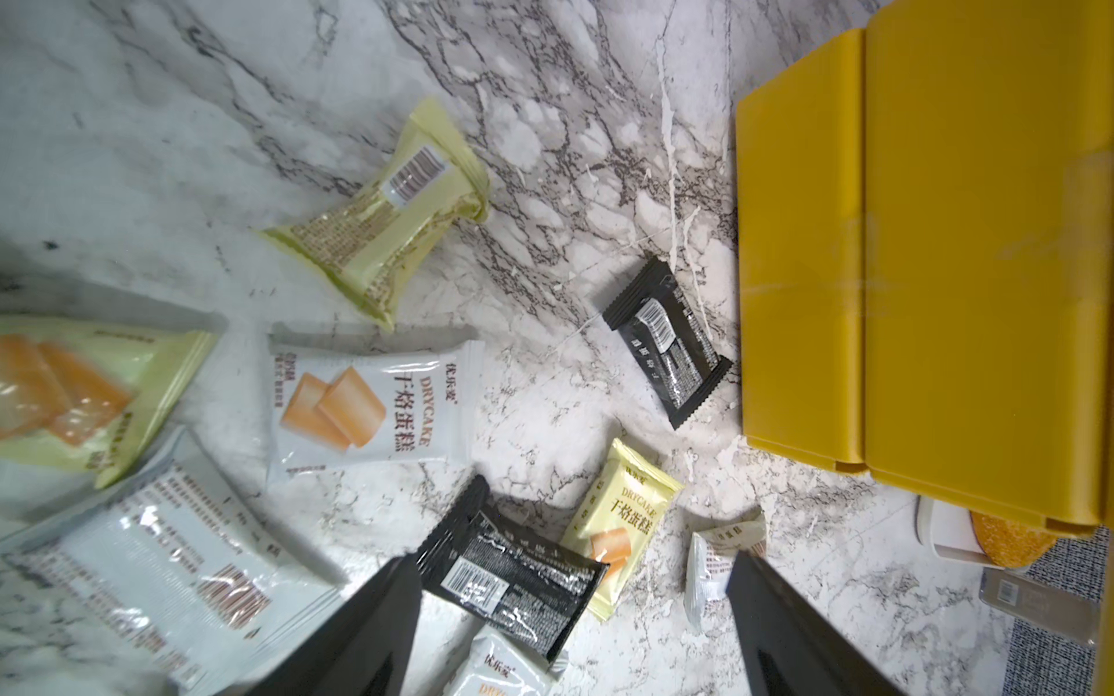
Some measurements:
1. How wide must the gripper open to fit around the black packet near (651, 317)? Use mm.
39
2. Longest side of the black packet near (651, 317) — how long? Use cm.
7.9
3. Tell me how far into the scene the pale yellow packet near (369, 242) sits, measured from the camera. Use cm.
14.1
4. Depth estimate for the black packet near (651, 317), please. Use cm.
20.1
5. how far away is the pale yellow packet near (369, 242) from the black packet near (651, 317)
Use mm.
132
